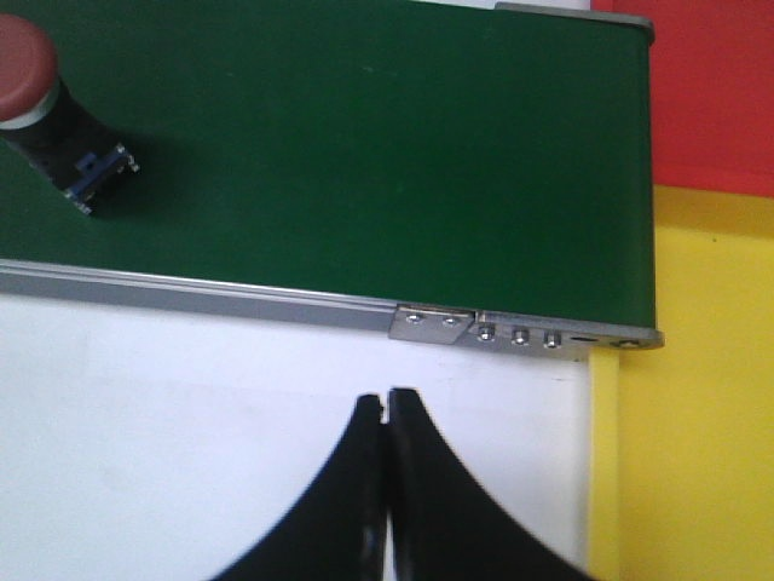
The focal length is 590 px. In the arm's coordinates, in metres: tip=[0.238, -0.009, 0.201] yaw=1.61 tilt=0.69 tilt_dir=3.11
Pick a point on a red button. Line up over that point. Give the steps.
Red button: at (28, 53)
Spot straight below the gripper: (378, 463)
Offset right in the picture ≈ -0.105 m
Offset up in the picture ≈ 0.114 m
Picture right, in the arm's axes = (cos(yaw), sin(yaw)) = (cos(1.61), sin(1.61)) = (-0.039, 0.999)
Picture up, in the arm's axes = (-sin(yaw), cos(yaw)) = (-0.999, -0.039)
Move = offset right · picture right + offset up · picture up = -0.105 · (-0.039, 0.999) + 0.114 · (-0.999, -0.039) = (-0.110, -0.109) m
Goal = tip + move = (0.238, -0.009) + (-0.110, -0.109) = (0.128, -0.118) m
Length of the move = √((-0.110)² + (-0.109)²) = 0.155 m
Lined up before the move (within 0.02 m)? 0.155 ≥ 0.02, so no
